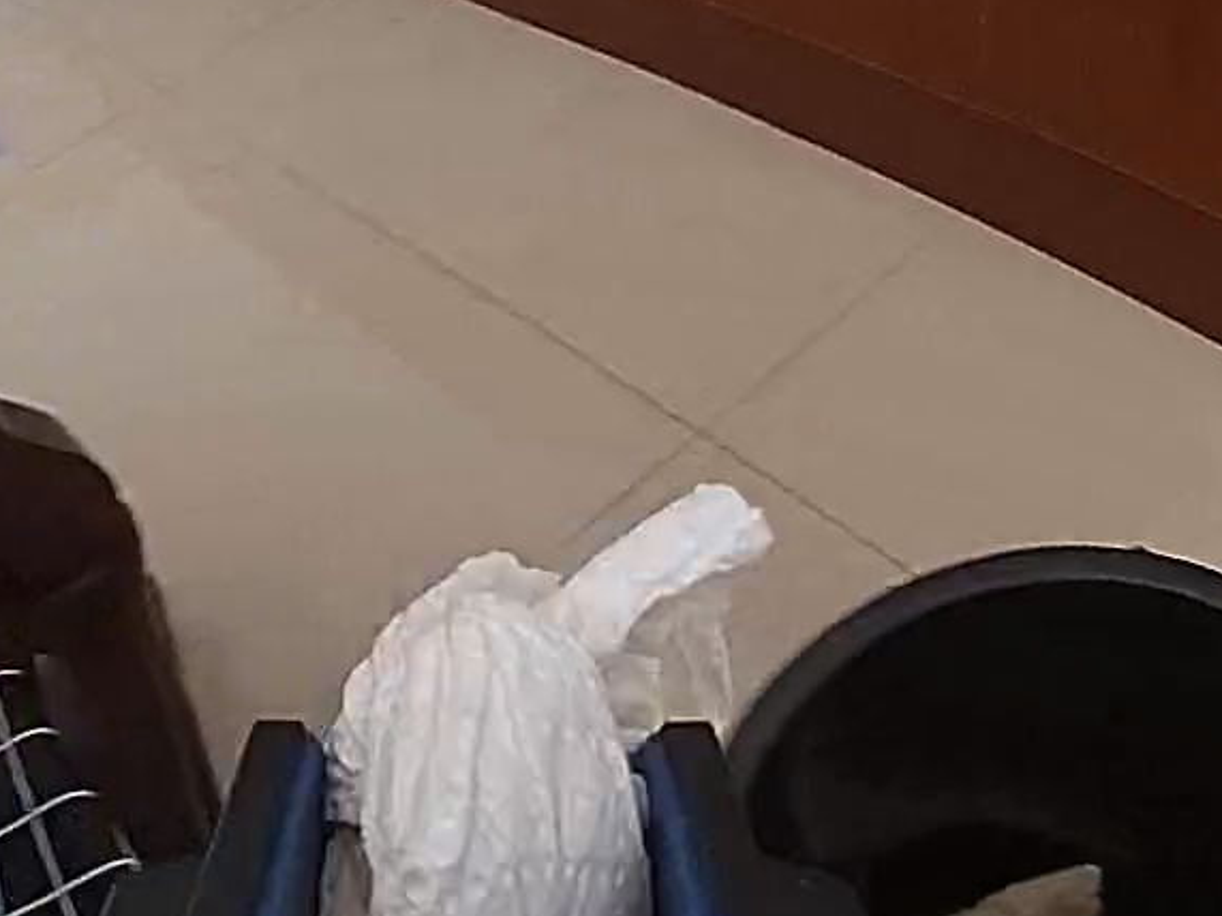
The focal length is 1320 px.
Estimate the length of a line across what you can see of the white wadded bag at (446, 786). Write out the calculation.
Real size ≈ 2.6 cm
Endpoints: (328, 753), (643, 843)
Apparent size = √((643 − 328)² + (843 − 753)²) = 328 px
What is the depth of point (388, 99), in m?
1.189
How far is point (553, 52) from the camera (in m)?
1.176
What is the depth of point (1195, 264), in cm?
73.1
